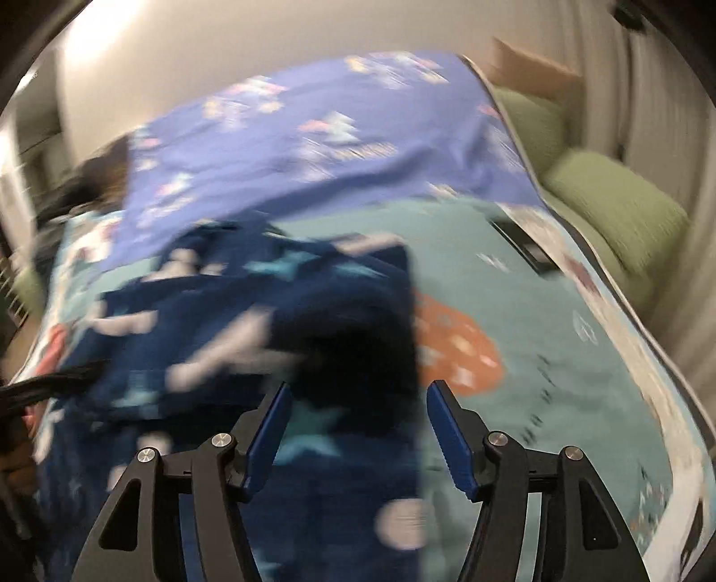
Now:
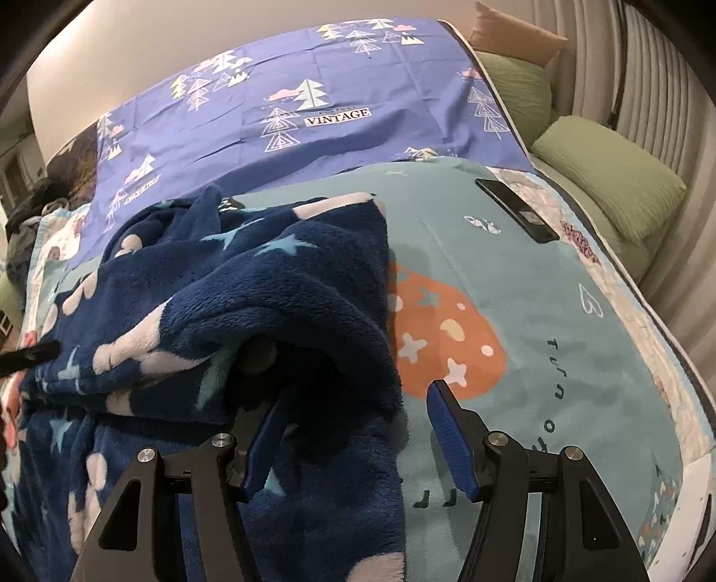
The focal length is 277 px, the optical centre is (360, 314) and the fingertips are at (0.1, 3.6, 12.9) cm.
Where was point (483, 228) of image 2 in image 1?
[493, 264]
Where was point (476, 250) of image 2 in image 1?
[486, 283]
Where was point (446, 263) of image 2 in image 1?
[459, 293]
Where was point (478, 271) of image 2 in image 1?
[486, 300]
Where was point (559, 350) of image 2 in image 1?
[551, 365]
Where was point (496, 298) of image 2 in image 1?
[500, 322]
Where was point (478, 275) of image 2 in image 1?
[485, 303]
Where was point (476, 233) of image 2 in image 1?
[486, 268]
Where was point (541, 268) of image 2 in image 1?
[542, 298]
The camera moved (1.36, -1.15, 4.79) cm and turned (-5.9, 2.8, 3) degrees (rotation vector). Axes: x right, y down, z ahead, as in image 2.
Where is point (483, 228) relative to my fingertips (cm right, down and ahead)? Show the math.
Same point in image 1: (493, 264)
Lens distortion: too large to triangulate
Depth ~ 28.2 cm
Right of the camera ~ 14.0 cm
Down from the camera ~ -9.8 cm
From the fingertips = (right, down, depth) - fingertips = (14.0, -9.8, 28.2) - (0.1, 3.6, 12.9) = (13.9, -13.4, 15.3) cm
Is that point where the fingertips would close? no
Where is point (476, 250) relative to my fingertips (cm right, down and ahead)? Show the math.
Same point in image 1: (486, 283)
Lens distortion: small
With the camera's turn undone = (486, 283) rotated by (5.9, -2.8, -3) degrees = (470, 248)
Parallax in x = 470 - 476 = -6 px, too small to triangulate
Depth ~ 24.6 cm
Right of the camera ~ 11.2 cm
Down from the camera ~ -6.1 cm
From the fingertips = (right, down, depth) - fingertips = (11.2, -6.1, 24.6) - (0.1, 3.6, 12.9) = (11.1, -9.7, 11.7) cm
Is that point where the fingertips would close? no
